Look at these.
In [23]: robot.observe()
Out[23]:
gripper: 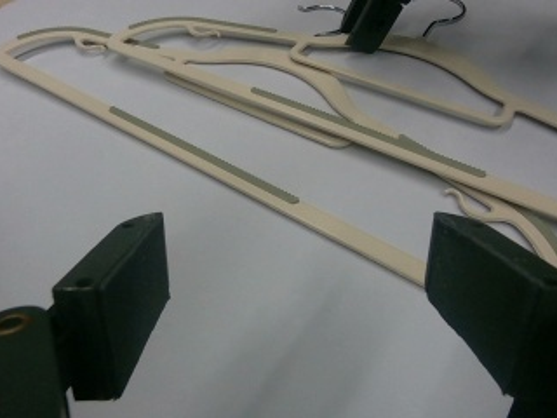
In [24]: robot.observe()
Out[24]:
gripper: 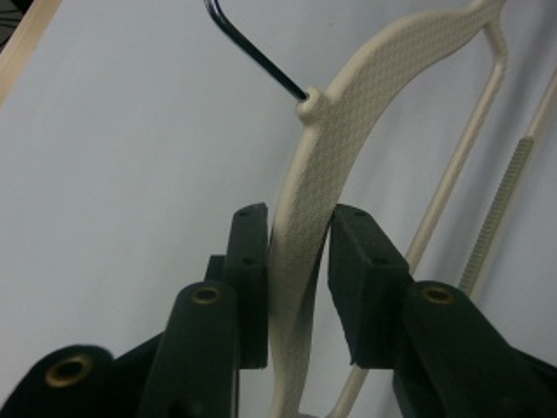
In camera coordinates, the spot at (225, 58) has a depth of 30.5 centimetres.
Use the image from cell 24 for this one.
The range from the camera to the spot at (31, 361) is 23.2 centimetres.
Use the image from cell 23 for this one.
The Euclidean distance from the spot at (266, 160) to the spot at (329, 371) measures 12.2 centimetres.
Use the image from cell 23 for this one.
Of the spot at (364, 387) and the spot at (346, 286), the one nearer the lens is the spot at (364, 387).
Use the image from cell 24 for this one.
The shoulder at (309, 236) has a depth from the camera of 10.2 centimetres.
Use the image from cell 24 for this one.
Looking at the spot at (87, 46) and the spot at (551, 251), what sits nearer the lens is the spot at (551, 251).
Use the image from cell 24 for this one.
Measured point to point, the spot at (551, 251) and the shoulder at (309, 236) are 14.8 centimetres apart.
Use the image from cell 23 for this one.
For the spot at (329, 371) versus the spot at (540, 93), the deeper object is the spot at (540, 93).
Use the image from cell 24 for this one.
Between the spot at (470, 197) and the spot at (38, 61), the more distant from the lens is the spot at (38, 61).
